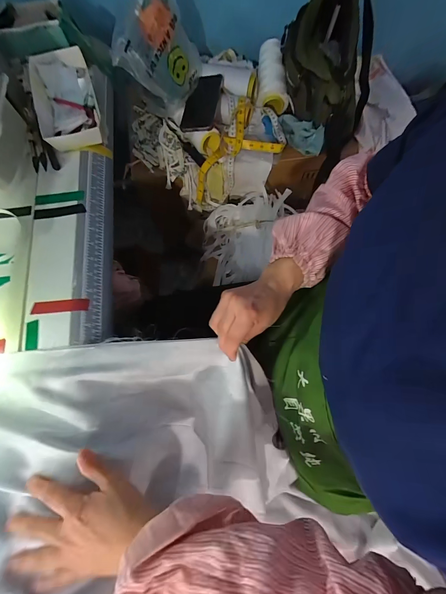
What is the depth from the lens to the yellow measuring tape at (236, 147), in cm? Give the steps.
Edge pixels: (199, 205), (276, 142)
Physical span across the view ≈ 24.0 cm
Span in the image = √((276 − 199)² + (205 − 142)²) = 99 px
Focal length ≈ 260 px
Depth = focal length × physical span / span in the image = 260 × 24.0 / 99 = 63.0 cm
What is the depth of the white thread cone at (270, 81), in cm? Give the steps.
Edge pixels: (278, 39), (275, 112)
Physical span across the view ≈ 17.3 cm
Span in the image = √((278 − 275)² + (112 − 39)²) = 73 px
Depth = focal length × physical span / span in the image = 260 × 17.3 / 73 = 61.6 cm
